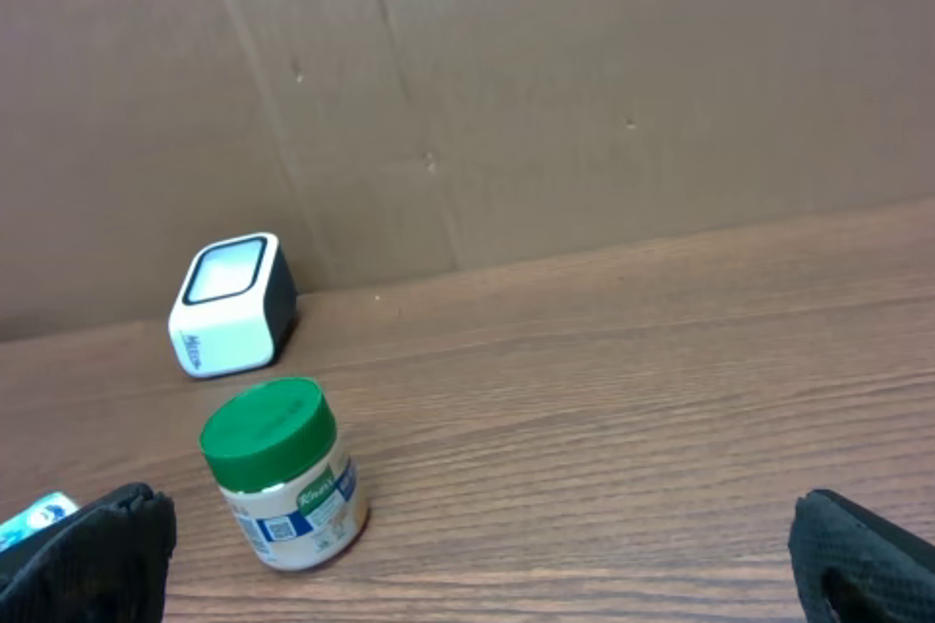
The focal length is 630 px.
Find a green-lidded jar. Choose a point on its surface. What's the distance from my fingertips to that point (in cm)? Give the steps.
Where the fingertips would meet: pixel (492, 520), depth ≈ 9.5 cm
Green-lidded jar: pixel (281, 465), depth ≈ 30.6 cm
Forward = object depth - fingertip depth = 30.6 - 9.5 = 21.1 cm
Right of the fingertips ≈ -10.3 cm
Down from the fingertips ≈ 5.1 cm
Straight-line distance = sqrt(forward^2 + right^2 + down^2) = sqrt(21.1^2 + (-10.3)^2 + 5.1^2) = 24.0 cm
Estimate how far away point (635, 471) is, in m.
0.346
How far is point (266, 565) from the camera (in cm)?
34.8
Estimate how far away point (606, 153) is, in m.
0.584
